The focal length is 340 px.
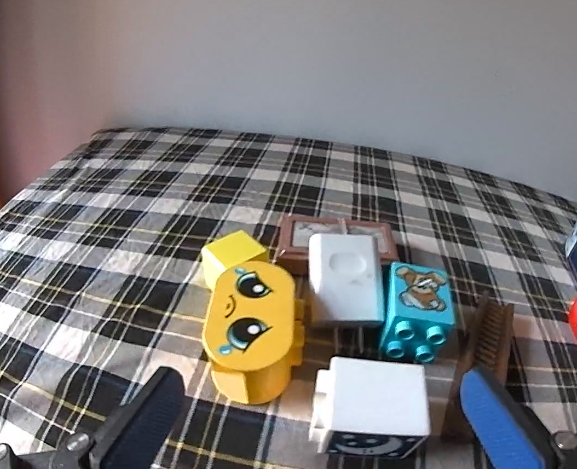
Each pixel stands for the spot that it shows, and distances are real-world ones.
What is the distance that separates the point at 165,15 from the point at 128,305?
1.179 ft

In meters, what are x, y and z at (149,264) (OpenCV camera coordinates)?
(-0.092, 0.018, 0.207)

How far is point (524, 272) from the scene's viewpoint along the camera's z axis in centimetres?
22.1

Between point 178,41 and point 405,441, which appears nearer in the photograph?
point 405,441

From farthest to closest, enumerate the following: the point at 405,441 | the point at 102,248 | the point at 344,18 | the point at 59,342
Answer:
the point at 344,18 > the point at 102,248 > the point at 59,342 > the point at 405,441

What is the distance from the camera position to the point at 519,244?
25.3 centimetres

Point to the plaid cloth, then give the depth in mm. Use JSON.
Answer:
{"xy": [113, 240], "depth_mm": 226}

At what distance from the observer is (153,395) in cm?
8.0

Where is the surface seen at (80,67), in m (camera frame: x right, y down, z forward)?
(-0.312, -0.255, 0.382)

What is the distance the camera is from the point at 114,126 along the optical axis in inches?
17.00

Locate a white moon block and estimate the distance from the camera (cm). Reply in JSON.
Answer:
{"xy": [369, 407], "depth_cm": 10.6}

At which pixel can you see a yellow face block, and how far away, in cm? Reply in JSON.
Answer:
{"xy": [252, 328], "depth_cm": 13.4}

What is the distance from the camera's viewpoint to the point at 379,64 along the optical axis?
338mm

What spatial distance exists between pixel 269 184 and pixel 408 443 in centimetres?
23.9

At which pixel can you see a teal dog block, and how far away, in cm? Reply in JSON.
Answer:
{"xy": [418, 314], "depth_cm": 14.4}

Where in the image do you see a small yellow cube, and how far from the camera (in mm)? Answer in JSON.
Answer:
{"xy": [230, 254], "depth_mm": 175}

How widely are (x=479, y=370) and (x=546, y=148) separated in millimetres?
406

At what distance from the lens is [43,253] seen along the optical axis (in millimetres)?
212

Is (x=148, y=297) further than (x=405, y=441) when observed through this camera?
Yes

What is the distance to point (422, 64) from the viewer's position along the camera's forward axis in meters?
0.326

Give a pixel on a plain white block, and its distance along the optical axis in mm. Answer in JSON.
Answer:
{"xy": [344, 284], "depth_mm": 164}

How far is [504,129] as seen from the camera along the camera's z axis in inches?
13.47

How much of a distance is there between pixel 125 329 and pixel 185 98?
329 mm
